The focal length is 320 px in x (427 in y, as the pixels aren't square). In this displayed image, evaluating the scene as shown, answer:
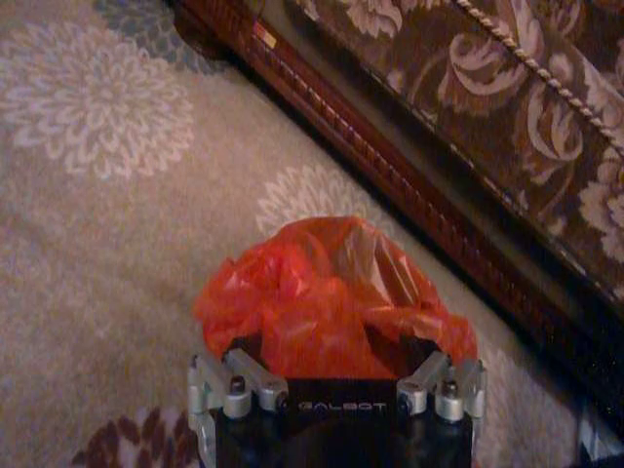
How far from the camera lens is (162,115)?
664 millimetres

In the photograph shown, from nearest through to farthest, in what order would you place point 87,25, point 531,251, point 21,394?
point 21,394 → point 87,25 → point 531,251

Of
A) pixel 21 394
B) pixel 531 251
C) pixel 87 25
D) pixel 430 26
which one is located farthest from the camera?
pixel 531 251

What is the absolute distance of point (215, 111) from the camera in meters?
0.75

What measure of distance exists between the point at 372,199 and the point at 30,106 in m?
0.76

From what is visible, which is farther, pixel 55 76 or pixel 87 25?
pixel 87 25

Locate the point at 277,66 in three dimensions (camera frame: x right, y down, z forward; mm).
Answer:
(-93, -302, 747)

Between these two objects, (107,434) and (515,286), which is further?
(515,286)

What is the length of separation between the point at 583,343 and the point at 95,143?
3.921 ft

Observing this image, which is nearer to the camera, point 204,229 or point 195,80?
point 204,229

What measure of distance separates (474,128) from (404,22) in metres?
0.20

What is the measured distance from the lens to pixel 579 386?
1.00 m

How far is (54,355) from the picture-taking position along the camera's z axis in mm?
399

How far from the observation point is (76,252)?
1.523ft

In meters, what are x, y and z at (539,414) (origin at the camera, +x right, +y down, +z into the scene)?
(0.605, 0.362, 0.853)

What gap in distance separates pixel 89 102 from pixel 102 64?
95 mm

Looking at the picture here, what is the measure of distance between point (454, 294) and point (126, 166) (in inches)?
33.25

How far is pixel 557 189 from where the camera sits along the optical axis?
1.993 ft

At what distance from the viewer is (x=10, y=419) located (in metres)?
0.35

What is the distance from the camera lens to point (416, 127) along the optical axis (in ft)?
2.37

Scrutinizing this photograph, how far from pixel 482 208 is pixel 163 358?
0.72 m

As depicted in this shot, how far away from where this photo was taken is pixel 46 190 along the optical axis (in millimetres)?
480

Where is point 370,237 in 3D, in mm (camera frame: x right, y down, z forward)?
(66, 0, 390)
